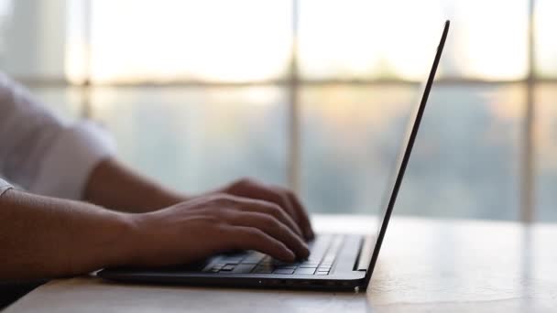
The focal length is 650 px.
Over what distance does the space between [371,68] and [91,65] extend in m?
1.00

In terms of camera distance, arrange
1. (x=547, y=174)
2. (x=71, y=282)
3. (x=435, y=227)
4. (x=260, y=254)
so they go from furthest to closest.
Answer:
(x=547, y=174) → (x=435, y=227) → (x=260, y=254) → (x=71, y=282)

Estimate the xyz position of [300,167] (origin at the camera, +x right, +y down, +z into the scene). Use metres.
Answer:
(0.08, 0.04, 2.29)

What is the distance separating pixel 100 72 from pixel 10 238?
69.0 inches

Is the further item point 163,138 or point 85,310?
point 163,138

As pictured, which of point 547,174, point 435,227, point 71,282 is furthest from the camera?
point 547,174

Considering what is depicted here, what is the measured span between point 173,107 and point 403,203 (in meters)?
0.89

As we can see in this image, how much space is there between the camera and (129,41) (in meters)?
2.33

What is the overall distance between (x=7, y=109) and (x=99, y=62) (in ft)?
3.46

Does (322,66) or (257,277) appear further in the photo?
(322,66)

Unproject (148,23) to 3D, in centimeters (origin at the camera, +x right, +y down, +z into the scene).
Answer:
(-46, -47, 231)

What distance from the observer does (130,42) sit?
2328mm

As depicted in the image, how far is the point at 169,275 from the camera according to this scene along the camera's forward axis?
666 mm

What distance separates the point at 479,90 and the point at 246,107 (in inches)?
31.2

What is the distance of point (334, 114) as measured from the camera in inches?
89.4

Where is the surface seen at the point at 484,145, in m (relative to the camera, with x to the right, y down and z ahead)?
(0.69, -0.04, 2.19)

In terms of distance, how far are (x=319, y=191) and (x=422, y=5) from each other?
726mm

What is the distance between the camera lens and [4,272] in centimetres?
69

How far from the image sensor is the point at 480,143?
2.20m

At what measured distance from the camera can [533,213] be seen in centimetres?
217

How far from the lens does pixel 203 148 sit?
2.38 meters

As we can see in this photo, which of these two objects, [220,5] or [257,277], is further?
[220,5]

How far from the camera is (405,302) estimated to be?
621 millimetres
